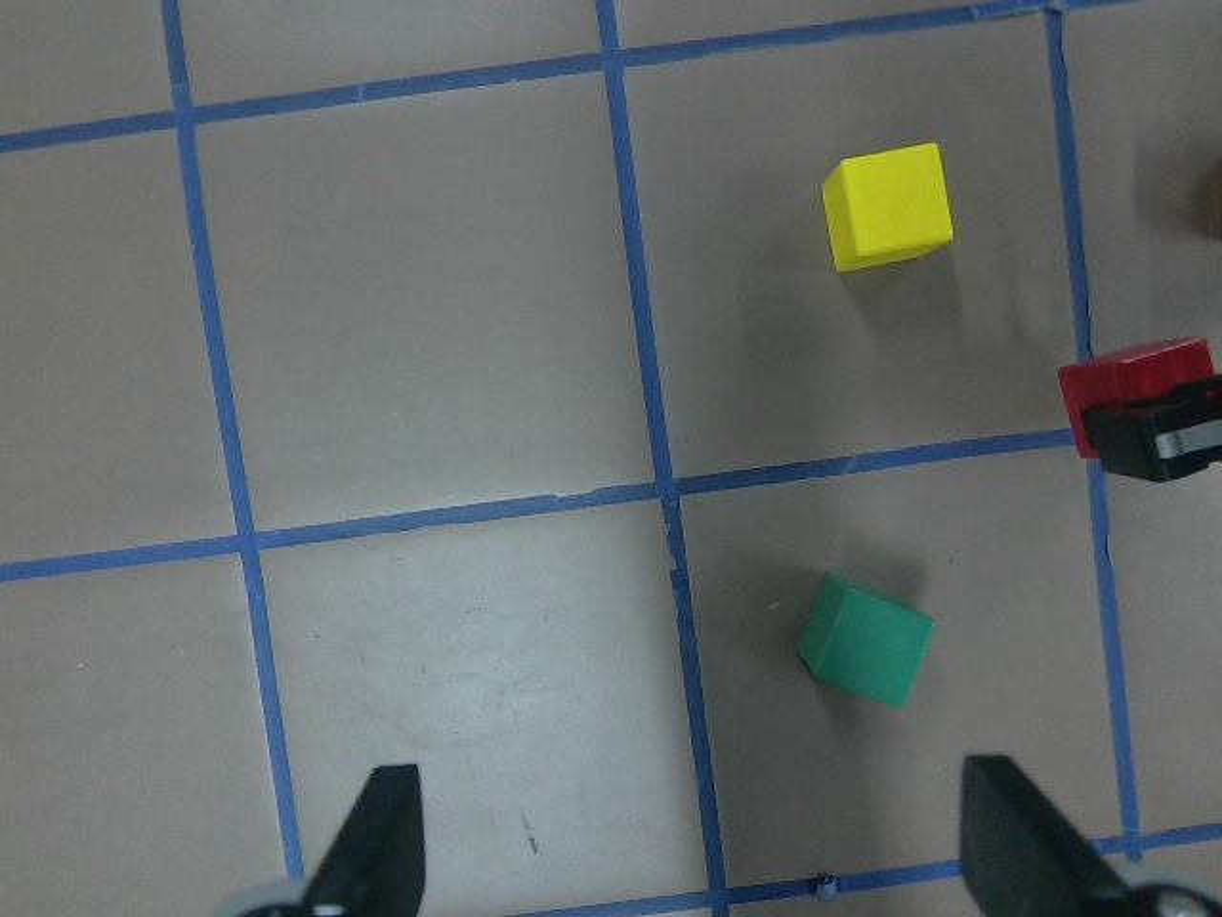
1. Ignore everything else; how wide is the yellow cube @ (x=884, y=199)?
About 6.0 centimeters, judging by the image.
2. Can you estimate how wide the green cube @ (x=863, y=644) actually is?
It's about 6.0 centimeters across.
